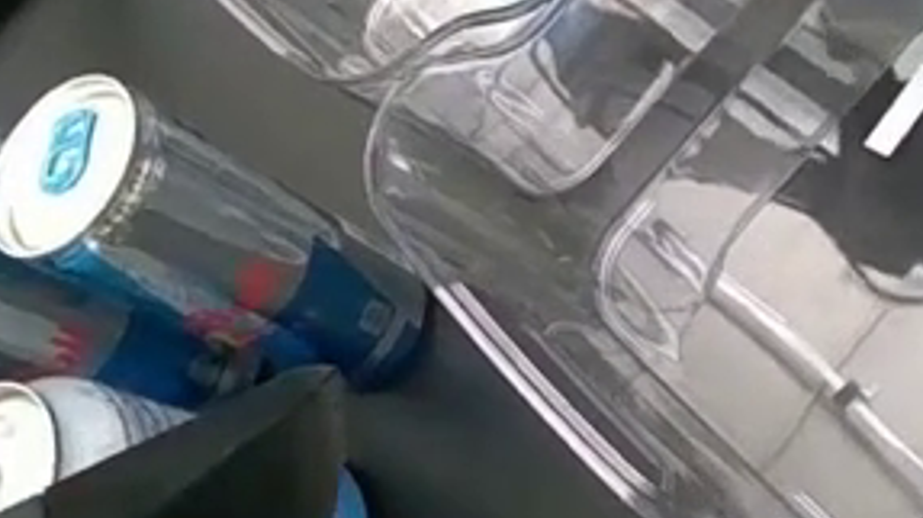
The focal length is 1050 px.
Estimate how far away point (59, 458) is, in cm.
25.6
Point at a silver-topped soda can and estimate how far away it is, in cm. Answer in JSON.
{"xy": [123, 204], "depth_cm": 26.5}
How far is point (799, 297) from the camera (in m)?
0.321
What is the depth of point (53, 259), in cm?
26.5
